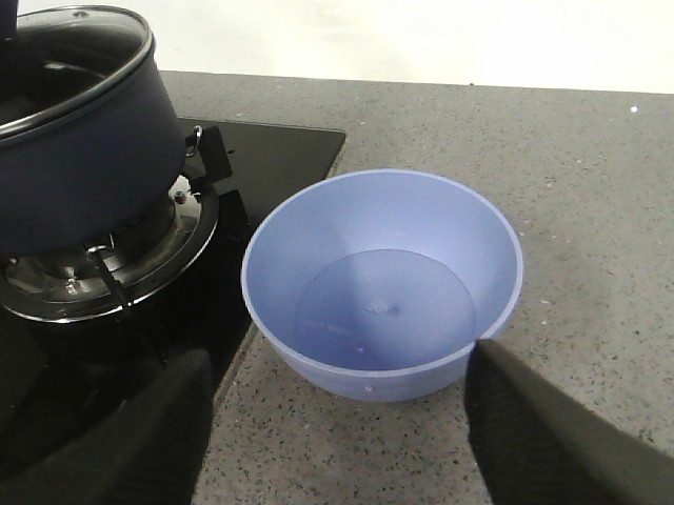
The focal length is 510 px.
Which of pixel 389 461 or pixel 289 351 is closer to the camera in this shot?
pixel 289 351

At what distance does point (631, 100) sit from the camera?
0.468 m

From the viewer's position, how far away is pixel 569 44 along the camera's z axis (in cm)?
48.7

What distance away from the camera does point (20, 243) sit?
30.3cm

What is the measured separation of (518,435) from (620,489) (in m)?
0.027

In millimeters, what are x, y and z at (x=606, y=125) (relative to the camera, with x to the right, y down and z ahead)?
(228, -100, 448)

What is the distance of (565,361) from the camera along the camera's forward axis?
298 millimetres

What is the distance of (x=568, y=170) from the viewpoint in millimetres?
413

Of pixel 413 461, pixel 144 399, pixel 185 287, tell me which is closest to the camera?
pixel 144 399

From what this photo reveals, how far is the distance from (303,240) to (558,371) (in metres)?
0.167

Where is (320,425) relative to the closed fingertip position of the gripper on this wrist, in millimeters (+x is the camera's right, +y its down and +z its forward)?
(-12, 70, 169)

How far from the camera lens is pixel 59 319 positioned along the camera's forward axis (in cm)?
34.3

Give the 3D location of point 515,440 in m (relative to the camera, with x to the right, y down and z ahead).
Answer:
(0.030, 0.034, 0.089)

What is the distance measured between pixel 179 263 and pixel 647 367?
30.2cm

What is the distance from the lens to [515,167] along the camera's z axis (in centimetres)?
42.3

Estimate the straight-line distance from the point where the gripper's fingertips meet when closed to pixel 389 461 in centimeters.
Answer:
17.4

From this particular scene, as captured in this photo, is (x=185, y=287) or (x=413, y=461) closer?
(x=413, y=461)

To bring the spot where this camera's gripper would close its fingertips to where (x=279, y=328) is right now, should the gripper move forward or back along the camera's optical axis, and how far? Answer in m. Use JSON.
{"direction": "forward", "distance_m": 0.177}

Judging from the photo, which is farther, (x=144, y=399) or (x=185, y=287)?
(x=185, y=287)

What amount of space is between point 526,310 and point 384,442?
12.3 cm

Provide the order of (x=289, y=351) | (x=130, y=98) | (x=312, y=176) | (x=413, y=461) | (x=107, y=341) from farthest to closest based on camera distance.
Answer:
(x=312, y=176) → (x=107, y=341) → (x=130, y=98) → (x=413, y=461) → (x=289, y=351)

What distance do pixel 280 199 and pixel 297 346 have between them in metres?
0.155

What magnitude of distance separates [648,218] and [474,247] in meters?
0.154

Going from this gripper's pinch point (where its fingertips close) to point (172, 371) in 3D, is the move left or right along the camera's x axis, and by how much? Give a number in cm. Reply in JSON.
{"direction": "left", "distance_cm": 3.3}

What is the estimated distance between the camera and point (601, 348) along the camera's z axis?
0.986ft

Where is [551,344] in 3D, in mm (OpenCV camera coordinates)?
(124, 61, 307)

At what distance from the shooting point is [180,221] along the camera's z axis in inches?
15.72
